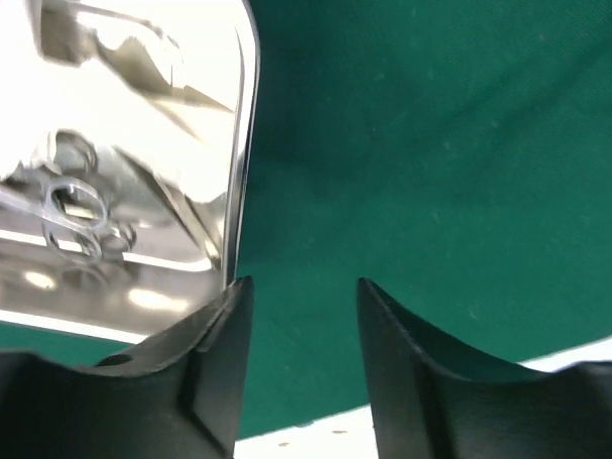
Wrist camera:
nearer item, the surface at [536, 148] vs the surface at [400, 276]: The surface at [536, 148].
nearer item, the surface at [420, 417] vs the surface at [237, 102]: The surface at [420, 417].
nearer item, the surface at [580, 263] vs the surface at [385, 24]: The surface at [385, 24].
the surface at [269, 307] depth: 9.0 in.
